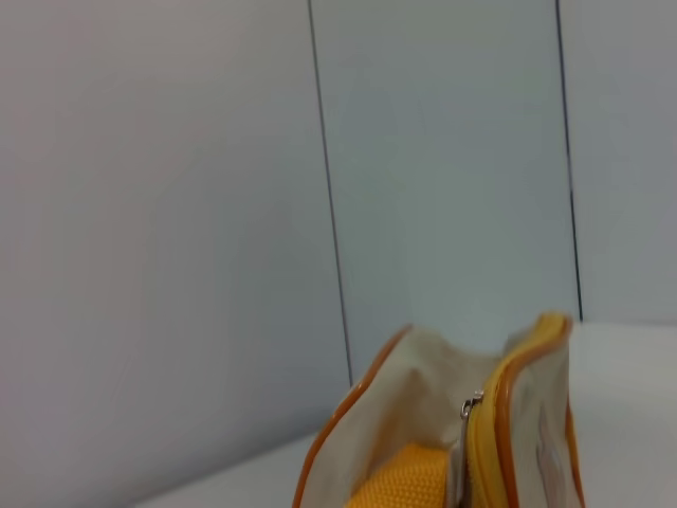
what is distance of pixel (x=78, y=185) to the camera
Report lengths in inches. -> Approx. 17.4 inches.
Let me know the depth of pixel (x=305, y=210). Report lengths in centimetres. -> Approx. 56.6 centimetres.
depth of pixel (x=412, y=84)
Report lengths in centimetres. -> Approx. 65.1 centimetres.
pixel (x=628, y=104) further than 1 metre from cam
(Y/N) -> N.
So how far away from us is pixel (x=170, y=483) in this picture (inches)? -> Approx. 18.9 inches.
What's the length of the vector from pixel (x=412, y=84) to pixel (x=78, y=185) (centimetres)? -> Approx. 35.1 centimetres.
